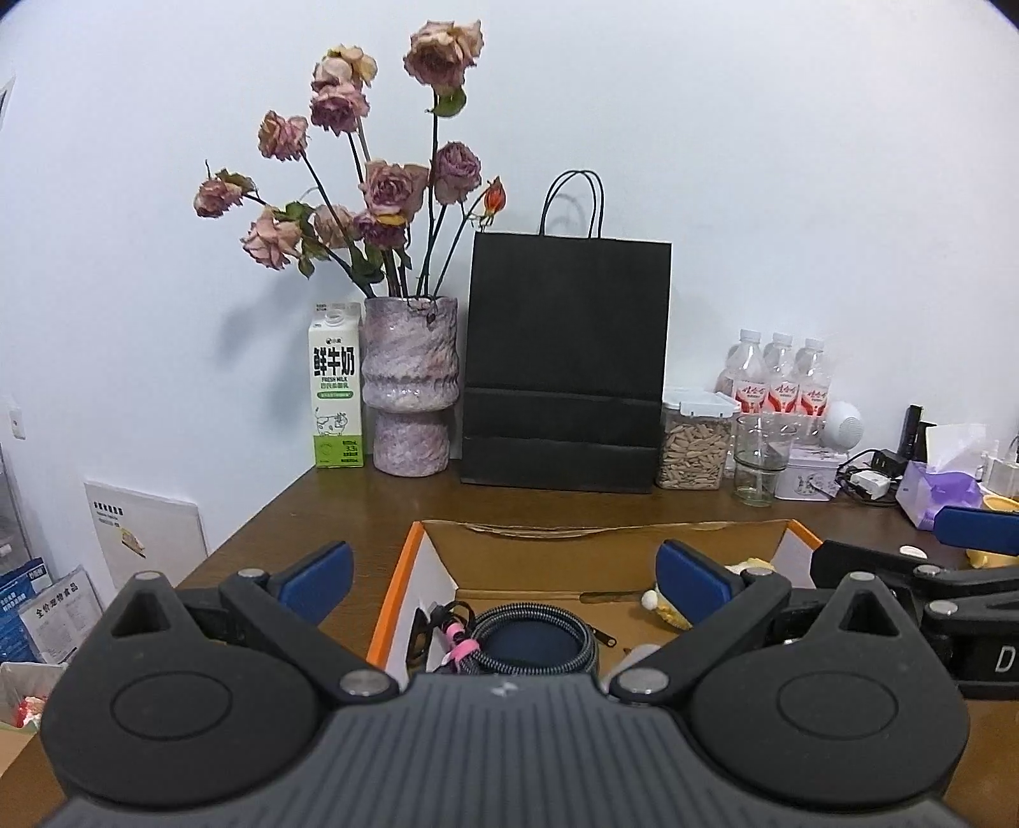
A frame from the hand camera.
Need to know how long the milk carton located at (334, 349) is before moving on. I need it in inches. 9.5
